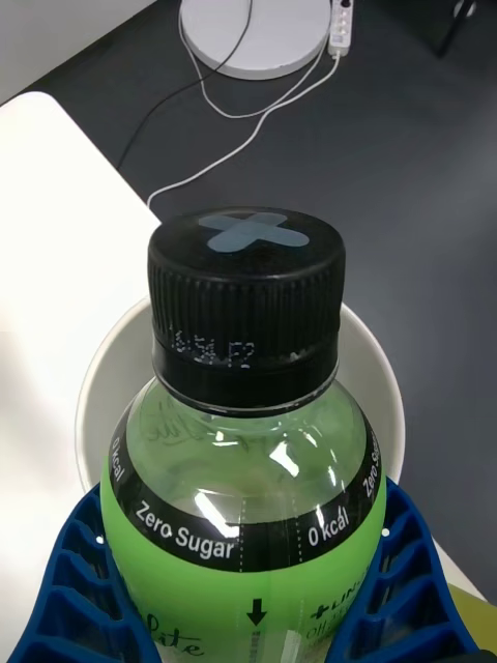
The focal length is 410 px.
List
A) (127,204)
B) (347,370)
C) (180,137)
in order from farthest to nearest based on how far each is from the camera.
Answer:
1. (180,137)
2. (127,204)
3. (347,370)

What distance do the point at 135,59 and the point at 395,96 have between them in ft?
3.252

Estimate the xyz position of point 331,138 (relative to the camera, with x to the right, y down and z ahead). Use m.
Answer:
(0.310, -0.696, 1.432)

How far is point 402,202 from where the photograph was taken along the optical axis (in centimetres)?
135.6

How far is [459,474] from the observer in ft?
3.646

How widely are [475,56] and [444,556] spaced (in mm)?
1799

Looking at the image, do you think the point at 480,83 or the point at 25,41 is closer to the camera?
the point at 25,41

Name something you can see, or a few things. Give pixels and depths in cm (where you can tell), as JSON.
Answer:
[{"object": "plastic bottle", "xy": [246, 455]}, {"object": "black screw cap", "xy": [246, 295]}, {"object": "gray bin", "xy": [103, 384], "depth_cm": 27.9}]

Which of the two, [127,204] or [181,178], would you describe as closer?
[127,204]

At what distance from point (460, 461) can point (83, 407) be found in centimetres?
115.3

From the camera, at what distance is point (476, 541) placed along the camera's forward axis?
1.064m

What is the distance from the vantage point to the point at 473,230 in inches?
51.84

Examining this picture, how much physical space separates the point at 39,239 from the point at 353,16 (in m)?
1.697

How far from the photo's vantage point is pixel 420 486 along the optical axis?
110.8cm

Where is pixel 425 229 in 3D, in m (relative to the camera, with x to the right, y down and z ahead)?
(0.592, -0.345, 1.325)

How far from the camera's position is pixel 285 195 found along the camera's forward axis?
53.97 inches

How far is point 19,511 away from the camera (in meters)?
0.462

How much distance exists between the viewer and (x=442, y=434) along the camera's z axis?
45.02 inches
